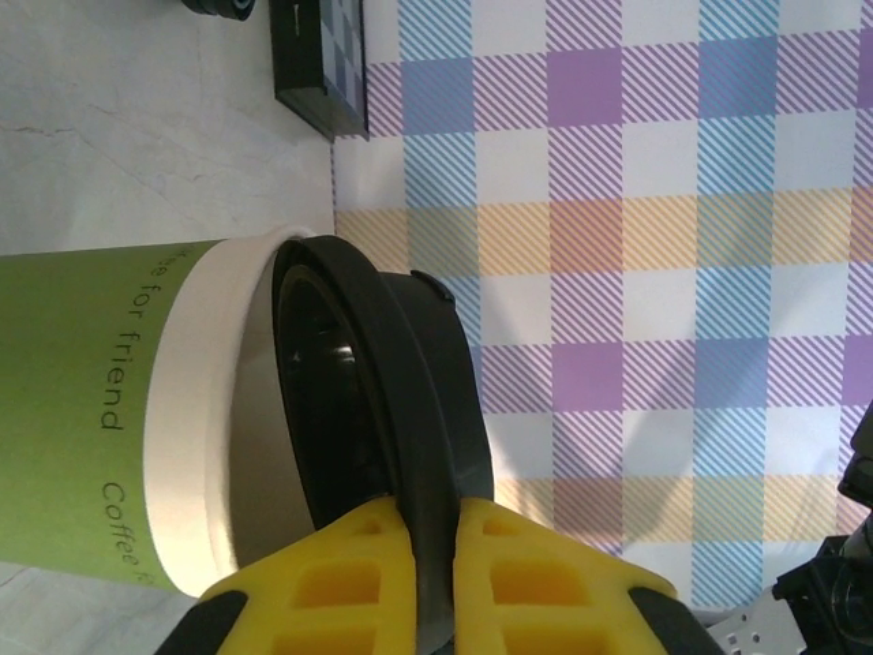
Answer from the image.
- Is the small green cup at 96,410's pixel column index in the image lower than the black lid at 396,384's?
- yes
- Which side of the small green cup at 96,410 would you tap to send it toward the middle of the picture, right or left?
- left
